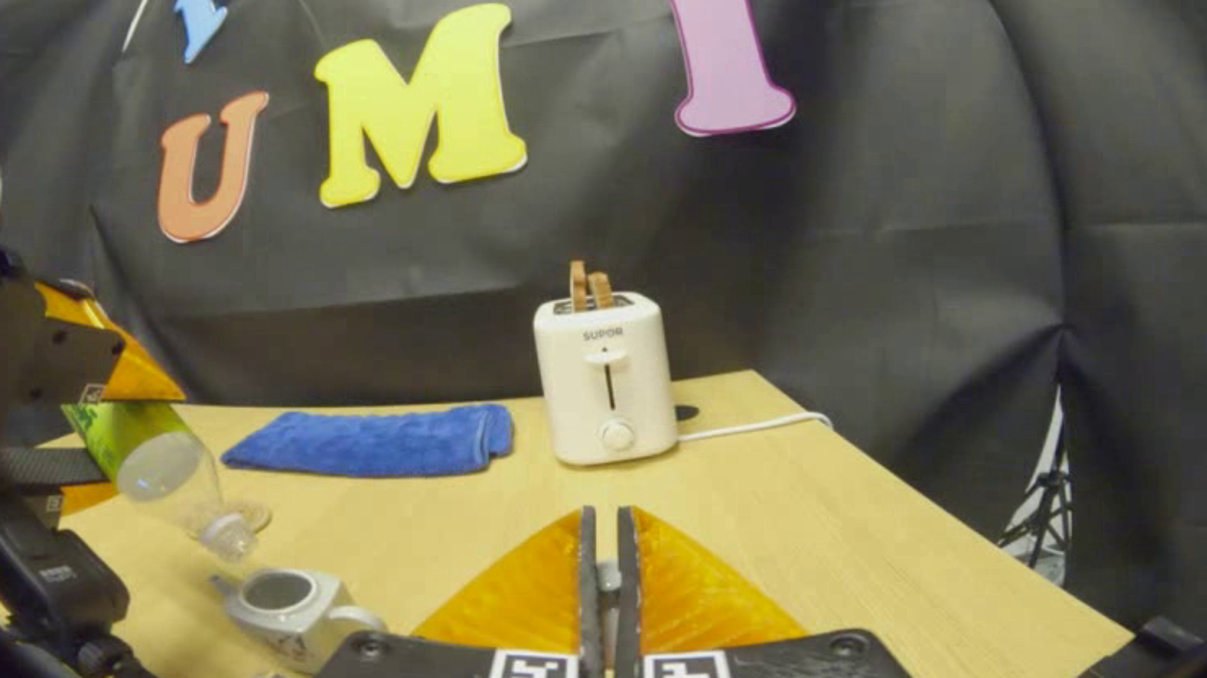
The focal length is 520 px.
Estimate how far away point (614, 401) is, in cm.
47.3
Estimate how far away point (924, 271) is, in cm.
59.5
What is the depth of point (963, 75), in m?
0.543
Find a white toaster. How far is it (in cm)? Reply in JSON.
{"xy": [596, 344], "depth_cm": 47.0}
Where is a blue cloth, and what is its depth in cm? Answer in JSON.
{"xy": [422, 442], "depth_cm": 53.2}
